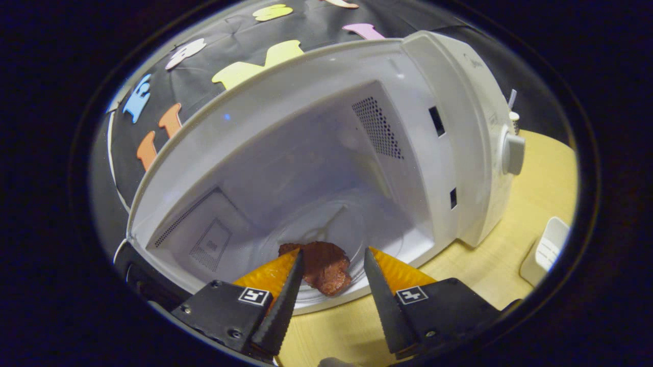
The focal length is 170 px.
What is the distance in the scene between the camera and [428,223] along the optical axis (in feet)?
0.45

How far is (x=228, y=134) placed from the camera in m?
0.07

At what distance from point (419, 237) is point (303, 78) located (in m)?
0.20

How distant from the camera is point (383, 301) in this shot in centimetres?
6.9

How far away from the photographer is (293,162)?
36.9 cm

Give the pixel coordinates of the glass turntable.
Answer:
(331, 229)

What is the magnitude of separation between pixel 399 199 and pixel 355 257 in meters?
0.10

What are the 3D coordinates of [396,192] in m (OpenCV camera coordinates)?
(0.079, 0.007, 0.183)

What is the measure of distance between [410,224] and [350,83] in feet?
0.61

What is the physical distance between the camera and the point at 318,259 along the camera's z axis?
17.4cm

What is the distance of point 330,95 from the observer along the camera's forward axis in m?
0.07

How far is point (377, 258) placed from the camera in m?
0.11

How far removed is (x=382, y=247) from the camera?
179 mm

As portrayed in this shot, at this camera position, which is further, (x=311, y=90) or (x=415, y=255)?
(x=415, y=255)

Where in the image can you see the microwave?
[459, 127]

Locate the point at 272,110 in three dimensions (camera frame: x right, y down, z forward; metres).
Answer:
(-0.028, -0.042, 0.068)

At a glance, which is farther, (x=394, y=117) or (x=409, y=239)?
(x=409, y=239)

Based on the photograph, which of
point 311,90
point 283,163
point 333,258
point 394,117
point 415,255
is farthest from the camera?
point 283,163

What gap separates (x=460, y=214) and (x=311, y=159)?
32.0 centimetres
